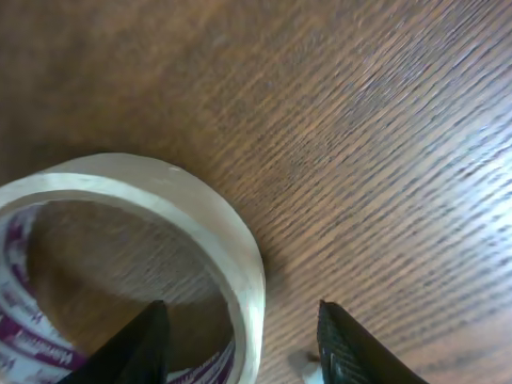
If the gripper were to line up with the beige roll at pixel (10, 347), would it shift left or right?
Left
